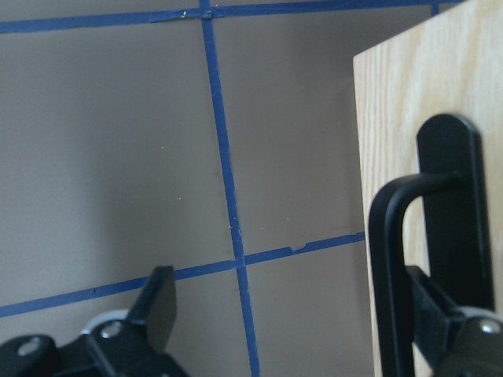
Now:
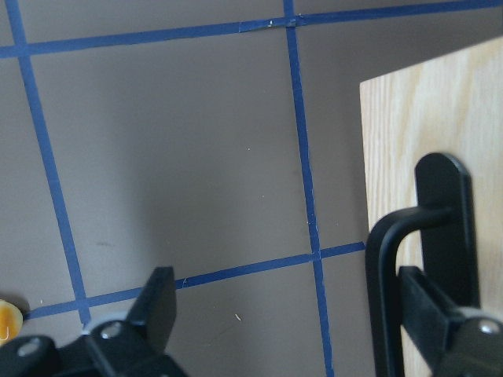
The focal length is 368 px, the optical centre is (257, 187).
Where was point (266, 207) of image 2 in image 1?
[184, 210]
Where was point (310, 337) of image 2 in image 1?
[235, 350]
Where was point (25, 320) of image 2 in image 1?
out of view
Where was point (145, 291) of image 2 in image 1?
on the gripper
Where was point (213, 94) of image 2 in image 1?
[121, 88]
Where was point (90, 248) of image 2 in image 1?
out of view
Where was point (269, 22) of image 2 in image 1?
[183, 13]
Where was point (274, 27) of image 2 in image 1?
[188, 18]
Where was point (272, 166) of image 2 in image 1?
[189, 166]
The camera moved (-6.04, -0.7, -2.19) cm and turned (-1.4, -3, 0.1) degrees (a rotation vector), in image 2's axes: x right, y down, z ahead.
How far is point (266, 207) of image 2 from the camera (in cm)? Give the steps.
Same point in image 1: (184, 210)
Lens distortion: small
With the camera's turn undone = (184, 210) rotated by (1.4, 3, -0.1) degrees = (204, 201)
Parallax in x = 204 - 266 = -62 px
Pixels from centre = 204 - 257 = -53 px
Depth = (focal length * move right - pixels from centre * move ahead) / parallax = (368 * (-6.04) - (-53) * (-2.19)) / (-62) = (-2222.72 - 116.07) / (-62) = -2338.79 / (-62) = 37.7 cm
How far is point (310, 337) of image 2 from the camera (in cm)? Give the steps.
Same point in image 1: (235, 350)
Lens distortion: small
With the camera's turn undone = (235, 350) rotated by (1.4, 3, -0.1) degrees = (255, 339)
Parallax in x = 255 - 310 = -55 px
Pixels from centre = 255 - 257 = -2 px
Depth = (focal length * move right - pixels from centre * move ahead) / parallax = (368 * (-6.04) - (-2) * (-2.19)) / (-55) = (-2222.72 - 4.38) / (-55) = -2227.1 / (-55) = 40.5 cm
